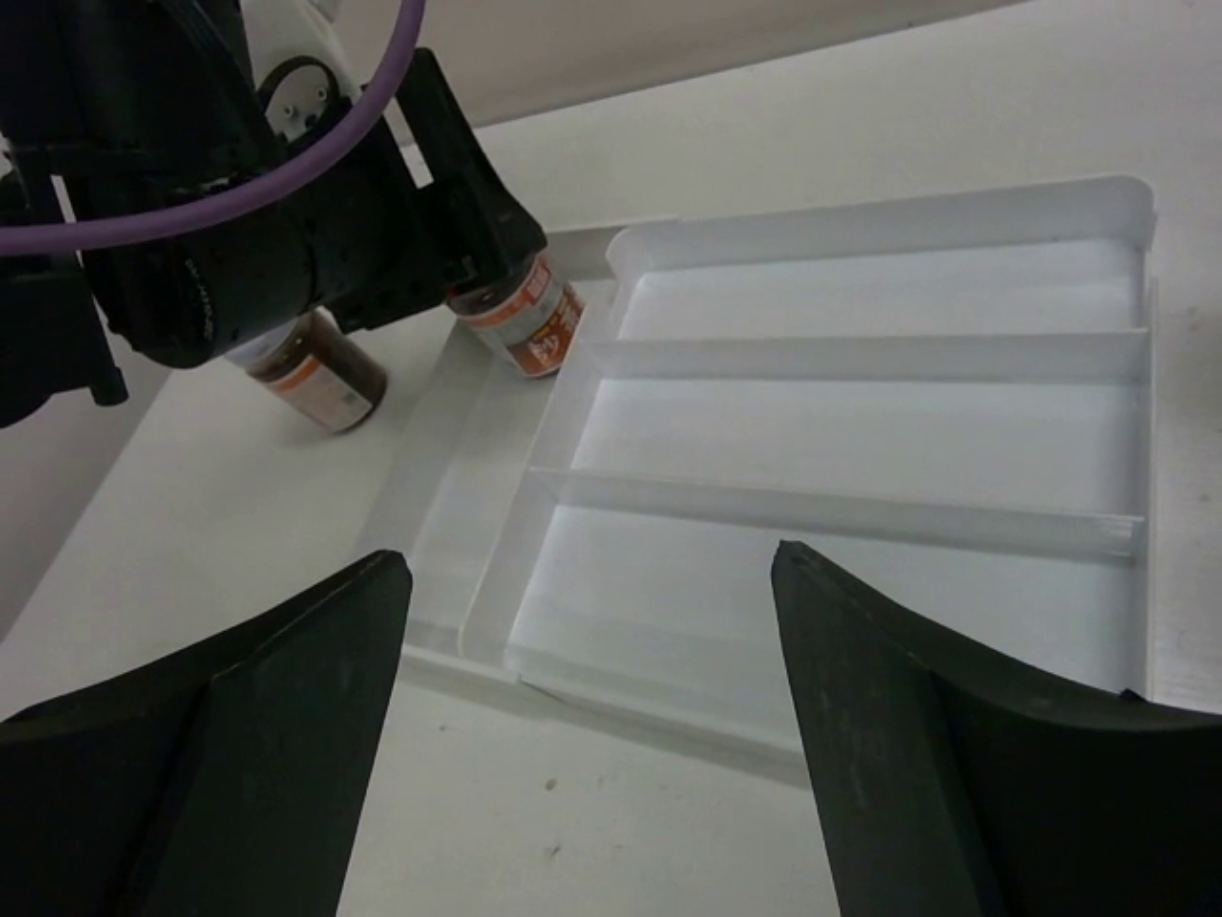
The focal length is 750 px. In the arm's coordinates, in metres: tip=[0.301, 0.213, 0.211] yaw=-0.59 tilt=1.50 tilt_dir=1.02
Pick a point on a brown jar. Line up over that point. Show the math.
Brown jar: at (302, 362)
Spot straight below the gripper: (820, 771)
Error right in the picture ≈ -0.266 m
Error up in the picture ≈ 0.260 m
Picture right, in the arm's axes = (cos(yaw), sin(yaw)) = (cos(-0.59), sin(-0.59)) = (0.831, -0.556)
Picture up, in the arm's axes = (-sin(yaw), cos(yaw)) = (0.556, 0.831)
Move = error right × picture right + error up × picture up = -0.266 × (0.831, -0.556) + 0.260 × (0.556, 0.831) = (-0.076, 0.364) m
Target = tip + move = (0.301, 0.213) + (-0.076, 0.364) = (0.225, 0.577) m
Distance to move = √((-0.076)² + 0.364²) = 0.372 m
Lined up before moving (within 0.02 m)? 0.372 ≥ 0.02, so no
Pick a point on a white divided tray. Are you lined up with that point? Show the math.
White divided tray: at (902, 386)
Spot straight below the gripper: (820, 771)
Error right in the picture ≈ 0.067 m
Error up in the picture ≈ 0.163 m
Picture right, in the arm's axes = (cos(yaw), sin(yaw)) = (cos(-0.59), sin(-0.59)) = (0.831, -0.556)
Picture up, in the arm's axes = (-sin(yaw), cos(yaw)) = (0.556, 0.831)
Move = error right × picture right + error up × picture up = 0.067 × (0.831, -0.556) + 0.163 × (0.556, 0.831) = (0.146, 0.098) m
Target = tip + move = (0.301, 0.213) + (0.146, 0.098) = (0.447, 0.311) m
Distance to move = √(0.146² + 0.098²) = 0.176 m
Lined up (within 0.02 m)? 0.176 ≥ 0.02, so no
